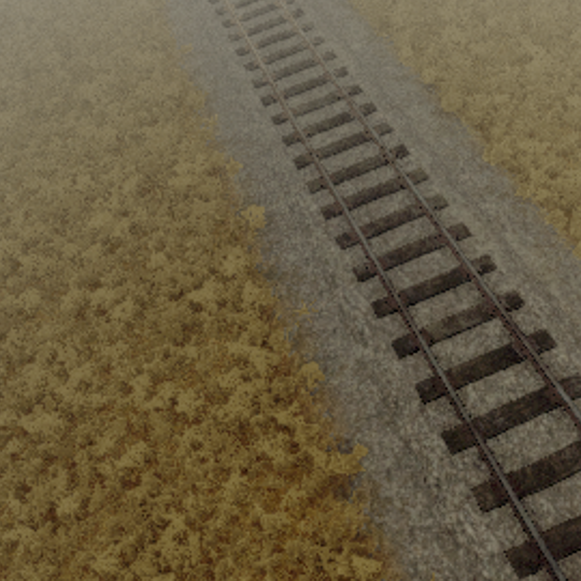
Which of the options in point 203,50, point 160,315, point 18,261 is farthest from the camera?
point 203,50

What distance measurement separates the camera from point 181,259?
1633 centimetres

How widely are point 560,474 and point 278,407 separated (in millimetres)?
4838

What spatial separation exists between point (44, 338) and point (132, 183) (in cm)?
475

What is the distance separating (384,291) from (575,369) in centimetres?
373

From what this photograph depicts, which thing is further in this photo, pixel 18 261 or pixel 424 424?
pixel 18 261

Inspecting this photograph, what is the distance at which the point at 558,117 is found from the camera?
16247 millimetres

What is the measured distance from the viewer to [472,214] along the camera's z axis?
1420cm

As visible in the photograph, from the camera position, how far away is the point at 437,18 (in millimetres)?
19252

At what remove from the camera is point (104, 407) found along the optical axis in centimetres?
1428

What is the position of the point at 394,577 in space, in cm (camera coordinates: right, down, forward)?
(155, 416, 1056)

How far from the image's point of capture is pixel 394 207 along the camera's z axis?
14.8 meters

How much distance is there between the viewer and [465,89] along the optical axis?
1729cm

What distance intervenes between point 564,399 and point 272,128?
1014 centimetres

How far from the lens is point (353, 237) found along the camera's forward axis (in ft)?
47.4

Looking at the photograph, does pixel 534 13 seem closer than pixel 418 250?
No

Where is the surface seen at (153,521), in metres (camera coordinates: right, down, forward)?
(-2.33, 3.90, 12.32)

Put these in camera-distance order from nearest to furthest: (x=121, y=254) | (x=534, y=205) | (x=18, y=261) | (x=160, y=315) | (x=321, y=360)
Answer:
(x=321, y=360), (x=534, y=205), (x=160, y=315), (x=121, y=254), (x=18, y=261)

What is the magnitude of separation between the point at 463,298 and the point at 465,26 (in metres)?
10.3

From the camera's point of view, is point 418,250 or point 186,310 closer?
point 418,250

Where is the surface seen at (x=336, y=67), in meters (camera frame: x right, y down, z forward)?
(1.30, -6.27, 18.69)

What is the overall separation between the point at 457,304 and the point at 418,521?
4.02 metres

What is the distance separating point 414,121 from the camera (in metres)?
16.7
